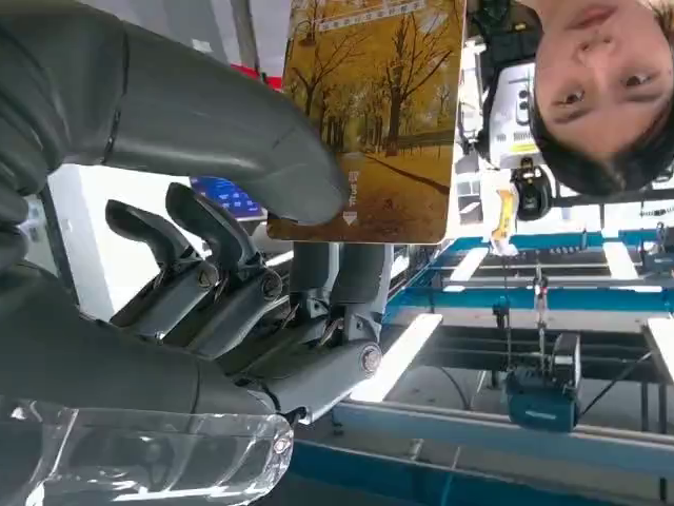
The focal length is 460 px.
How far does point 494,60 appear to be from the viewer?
177.6cm

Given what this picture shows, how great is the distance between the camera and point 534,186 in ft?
6.25

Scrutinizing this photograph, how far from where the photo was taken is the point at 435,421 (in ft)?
7.54

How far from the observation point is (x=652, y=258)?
12.322 ft

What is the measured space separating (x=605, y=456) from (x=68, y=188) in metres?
3.57

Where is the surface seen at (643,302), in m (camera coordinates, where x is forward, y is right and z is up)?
(3.997, 2.728, -0.435)

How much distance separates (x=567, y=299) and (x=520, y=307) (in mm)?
418

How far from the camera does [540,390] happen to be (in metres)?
1.90

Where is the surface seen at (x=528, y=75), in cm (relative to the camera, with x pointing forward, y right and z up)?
(170.0, 71.6, 66.7)

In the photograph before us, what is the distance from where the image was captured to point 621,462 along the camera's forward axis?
192.8 centimetres

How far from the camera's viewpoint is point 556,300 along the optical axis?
4298mm

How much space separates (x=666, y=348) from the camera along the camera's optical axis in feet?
9.23

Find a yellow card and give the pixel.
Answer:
[379, 117]

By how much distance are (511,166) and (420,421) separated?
1.34 meters
